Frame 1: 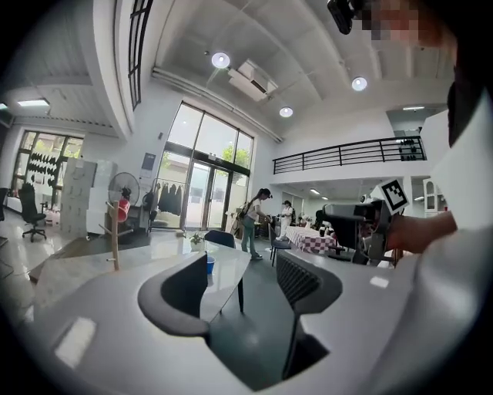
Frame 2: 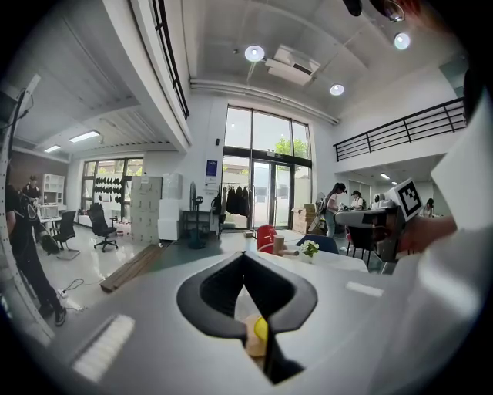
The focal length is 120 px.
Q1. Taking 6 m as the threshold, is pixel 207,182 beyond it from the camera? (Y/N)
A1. N

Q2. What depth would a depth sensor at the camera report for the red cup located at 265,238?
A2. 0.27 m.

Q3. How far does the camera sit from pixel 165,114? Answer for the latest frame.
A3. It's about 1.46 m away.

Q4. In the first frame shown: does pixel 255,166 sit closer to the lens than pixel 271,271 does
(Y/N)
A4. N

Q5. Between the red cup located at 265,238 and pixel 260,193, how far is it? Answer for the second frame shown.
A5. They're about 3.70 m apart.

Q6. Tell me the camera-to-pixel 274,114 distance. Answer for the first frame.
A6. Roughly 5.17 m.

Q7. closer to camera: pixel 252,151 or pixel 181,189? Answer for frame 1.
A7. It looks like pixel 181,189 is nearer.

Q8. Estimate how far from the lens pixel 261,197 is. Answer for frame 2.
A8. Looks like 3.92 m.

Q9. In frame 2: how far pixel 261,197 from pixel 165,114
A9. About 3.42 m apart.

